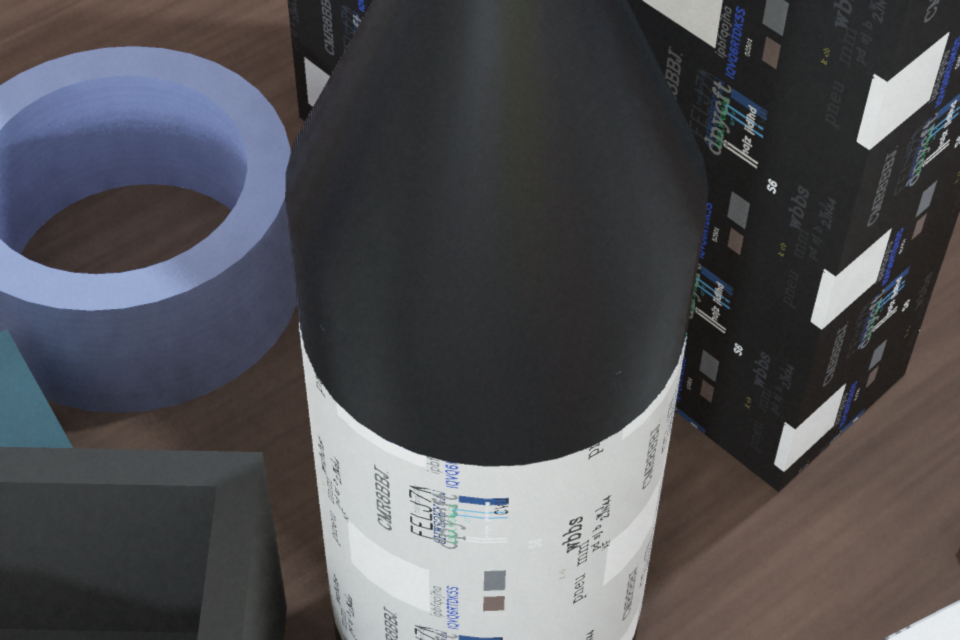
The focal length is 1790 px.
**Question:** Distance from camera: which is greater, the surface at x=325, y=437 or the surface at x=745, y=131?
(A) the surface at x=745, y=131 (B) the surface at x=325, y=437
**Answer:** (A) the surface at x=745, y=131

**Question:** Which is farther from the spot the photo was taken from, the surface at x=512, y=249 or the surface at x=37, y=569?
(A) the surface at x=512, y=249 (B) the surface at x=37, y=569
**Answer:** (B) the surface at x=37, y=569

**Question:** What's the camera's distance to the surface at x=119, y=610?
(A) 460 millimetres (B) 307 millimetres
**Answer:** (A) 460 millimetres

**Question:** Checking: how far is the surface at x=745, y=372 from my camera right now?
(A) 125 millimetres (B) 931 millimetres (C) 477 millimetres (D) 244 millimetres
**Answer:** (C) 477 millimetres

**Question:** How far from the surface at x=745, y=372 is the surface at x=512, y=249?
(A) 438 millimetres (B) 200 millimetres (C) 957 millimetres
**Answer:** (B) 200 millimetres

